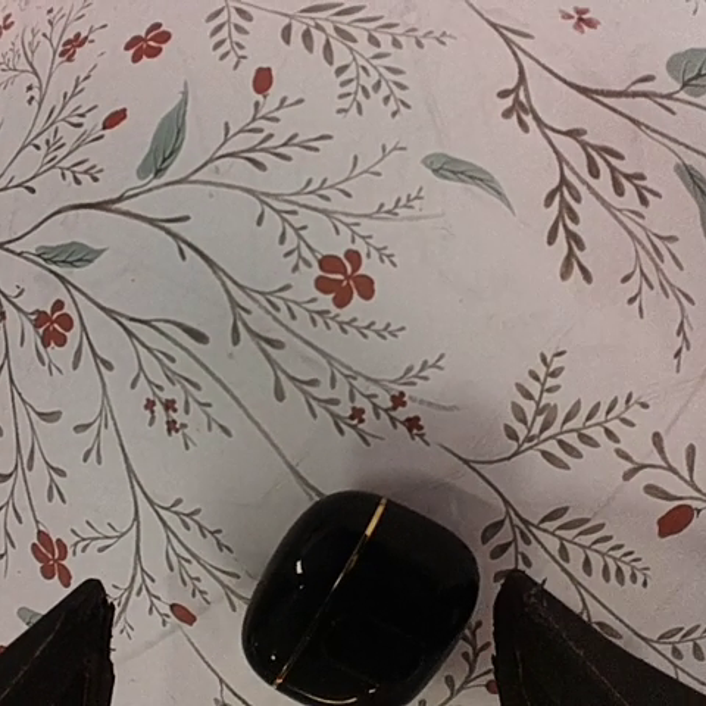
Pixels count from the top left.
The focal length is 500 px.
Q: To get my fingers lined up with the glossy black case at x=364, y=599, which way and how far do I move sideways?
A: 1.2 centimeters right
